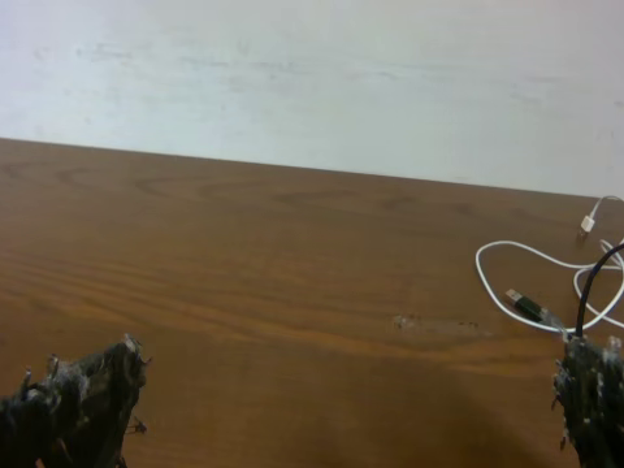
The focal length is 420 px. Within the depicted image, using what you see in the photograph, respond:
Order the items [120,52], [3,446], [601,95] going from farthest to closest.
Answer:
[120,52] > [601,95] > [3,446]

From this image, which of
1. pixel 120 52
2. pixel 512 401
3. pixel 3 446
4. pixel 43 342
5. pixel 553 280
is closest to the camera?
pixel 3 446

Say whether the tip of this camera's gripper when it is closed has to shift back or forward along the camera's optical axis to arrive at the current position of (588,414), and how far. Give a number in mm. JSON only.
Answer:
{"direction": "back", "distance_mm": 18}

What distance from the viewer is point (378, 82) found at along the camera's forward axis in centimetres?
55.3

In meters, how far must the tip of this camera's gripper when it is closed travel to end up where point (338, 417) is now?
0.202

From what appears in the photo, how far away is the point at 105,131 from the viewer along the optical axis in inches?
26.34

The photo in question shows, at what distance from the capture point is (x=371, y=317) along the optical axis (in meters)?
0.359

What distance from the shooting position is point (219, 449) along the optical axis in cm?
25.9

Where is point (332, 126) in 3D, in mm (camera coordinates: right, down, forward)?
(29, -151, 595)

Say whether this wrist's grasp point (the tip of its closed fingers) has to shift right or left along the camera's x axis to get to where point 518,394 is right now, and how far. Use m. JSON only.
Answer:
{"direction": "right", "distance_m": 0.141}

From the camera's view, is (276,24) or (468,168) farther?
(468,168)

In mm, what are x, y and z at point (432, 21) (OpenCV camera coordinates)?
(148, -261, 505)

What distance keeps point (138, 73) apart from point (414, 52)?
1.264 feet

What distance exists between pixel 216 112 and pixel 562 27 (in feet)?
1.518

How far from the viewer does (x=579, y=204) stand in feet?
1.798

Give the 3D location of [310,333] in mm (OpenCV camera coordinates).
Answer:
(-1, 81, 343)

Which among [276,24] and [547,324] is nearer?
[547,324]

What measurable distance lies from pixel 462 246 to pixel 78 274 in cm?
38.6

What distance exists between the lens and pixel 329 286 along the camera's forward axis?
0.395 metres

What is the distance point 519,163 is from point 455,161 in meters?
0.087

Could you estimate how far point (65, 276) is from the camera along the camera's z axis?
403 mm

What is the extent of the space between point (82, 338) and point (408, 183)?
17.00 inches

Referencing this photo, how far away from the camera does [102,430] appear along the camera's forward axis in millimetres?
88

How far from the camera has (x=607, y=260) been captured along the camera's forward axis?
0.436m

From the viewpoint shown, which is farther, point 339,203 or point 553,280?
point 339,203

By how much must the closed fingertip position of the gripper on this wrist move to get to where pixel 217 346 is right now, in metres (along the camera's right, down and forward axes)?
(-0.078, 0.052, 0.236)

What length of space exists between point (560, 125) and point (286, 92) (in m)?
0.370
